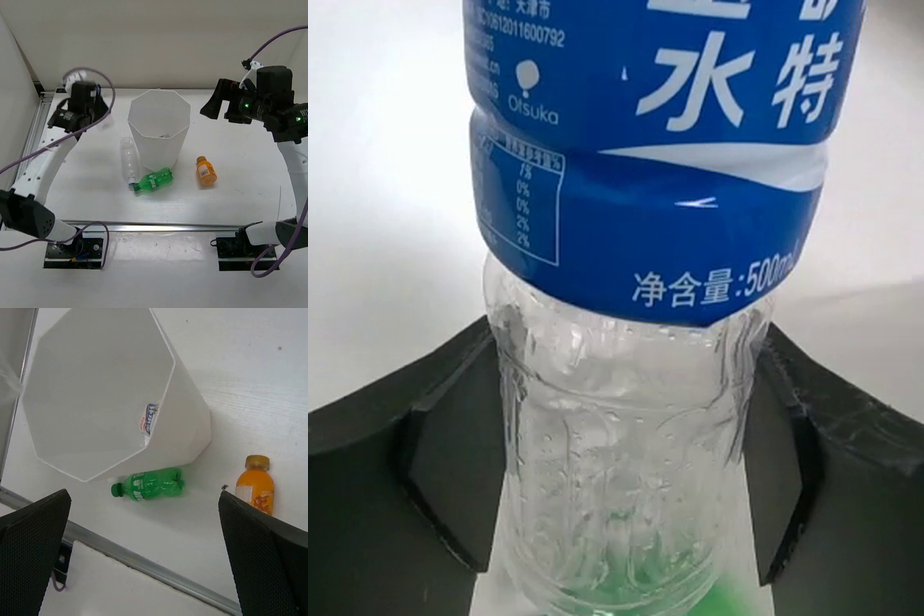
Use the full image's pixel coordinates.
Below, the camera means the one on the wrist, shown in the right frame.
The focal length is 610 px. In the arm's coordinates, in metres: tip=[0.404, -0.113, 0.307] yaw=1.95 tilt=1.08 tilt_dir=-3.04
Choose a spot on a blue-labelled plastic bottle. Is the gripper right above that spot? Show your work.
Blue-labelled plastic bottle: at (663, 108)
Where the gripper would land: (447, 326)
Error right in the image ≈ -0.024 m (measured parallel to the ground, though from here the point appears right of the landing spot)
Error up in the image ≈ 0.028 m
Image right, in the arm's axes = (cos(yaw), sin(yaw)) = (cos(1.95), sin(1.95)) = (-0.370, 0.929)
Image up, in the arm's axes = (-sin(yaw), cos(yaw)) = (-0.929, -0.370)
Move = error right * image right + error up * image up = -0.024 * (-0.370, 0.929) + 0.028 * (-0.929, -0.370) = (-0.017, -0.033) m
New position = tip + move = (0.404, -0.113) + (-0.017, -0.033) = (0.387, -0.146) m
Length of the move = sqrt((-0.017)^2 + (-0.033)^2) = 0.037 m
Lined up (within 0.02 m)? 0.037 >= 0.02, so no
